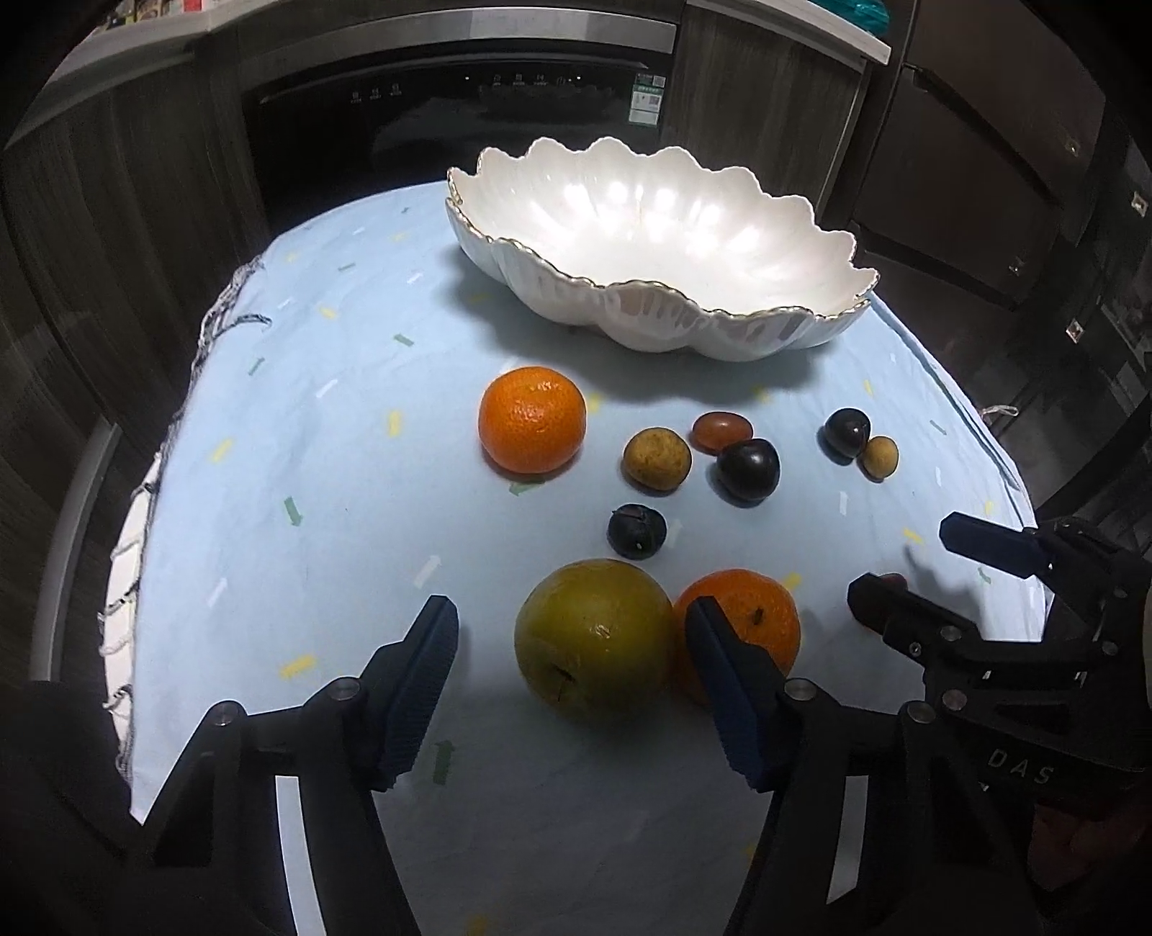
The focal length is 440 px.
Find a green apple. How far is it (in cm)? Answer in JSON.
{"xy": [597, 625], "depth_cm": 10.9}
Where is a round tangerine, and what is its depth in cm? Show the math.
Location: (533, 417)
Edge pixels: (532, 366), (532, 474)
Size in the image = 474 - 366 = 108 px
True size ≈ 4.3 cm
Depth = focal length · true size / size in the image = 440 · 4.3 / 108 = 17.5 cm
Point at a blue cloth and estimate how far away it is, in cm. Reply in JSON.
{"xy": [554, 826], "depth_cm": 11.0}
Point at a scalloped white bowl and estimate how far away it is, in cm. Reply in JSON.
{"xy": [662, 251], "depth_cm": 29.8}
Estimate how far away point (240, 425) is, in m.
0.182
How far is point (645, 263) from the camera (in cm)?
28.5
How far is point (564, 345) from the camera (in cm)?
23.3
